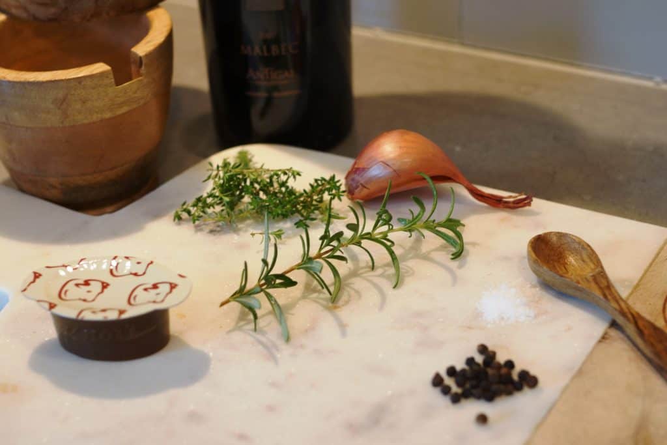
<question>Quick check: width of the rosemary sprig located at (x=336, y=251)? I need it in cm.</question>
<answer>3.6 centimeters</answer>
